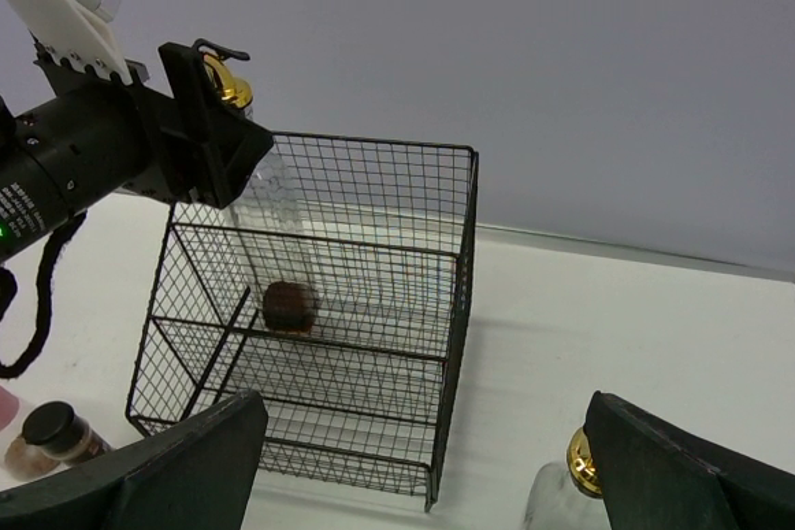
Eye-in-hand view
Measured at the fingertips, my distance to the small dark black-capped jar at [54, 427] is 43 centimetres.
